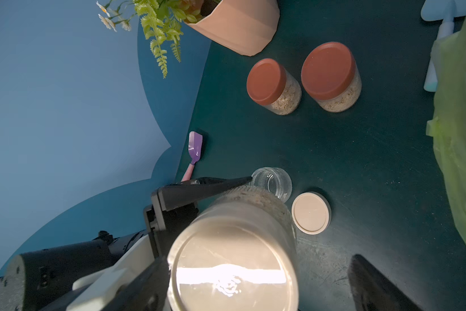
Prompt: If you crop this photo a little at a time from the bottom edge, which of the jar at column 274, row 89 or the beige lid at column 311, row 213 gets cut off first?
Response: the beige lid

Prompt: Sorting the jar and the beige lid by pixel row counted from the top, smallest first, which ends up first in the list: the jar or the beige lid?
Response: the jar

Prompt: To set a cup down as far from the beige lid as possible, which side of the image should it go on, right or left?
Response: left

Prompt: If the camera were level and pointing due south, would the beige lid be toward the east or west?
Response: west

